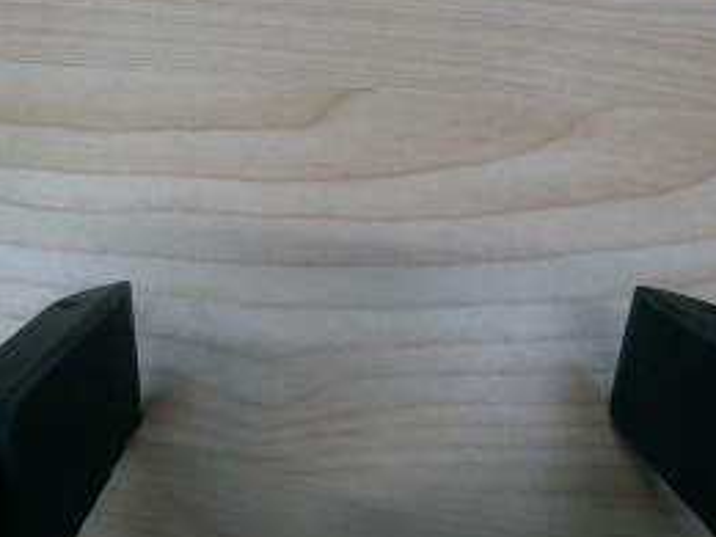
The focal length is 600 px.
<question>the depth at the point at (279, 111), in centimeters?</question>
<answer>13.3 cm</answer>
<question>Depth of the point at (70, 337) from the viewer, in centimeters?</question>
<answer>6.8 cm</answer>
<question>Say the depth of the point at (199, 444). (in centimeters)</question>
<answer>9.6 cm</answer>
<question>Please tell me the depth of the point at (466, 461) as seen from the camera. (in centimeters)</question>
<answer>9.8 cm</answer>
